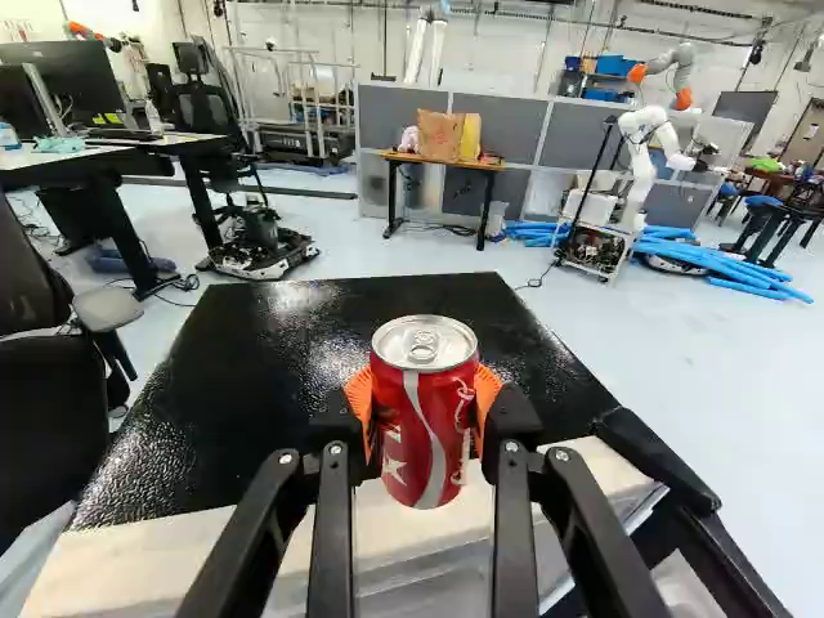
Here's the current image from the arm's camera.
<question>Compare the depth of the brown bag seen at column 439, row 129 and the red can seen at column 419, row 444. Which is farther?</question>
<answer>the brown bag</answer>
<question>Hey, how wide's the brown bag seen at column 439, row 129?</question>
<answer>298 mm</answer>
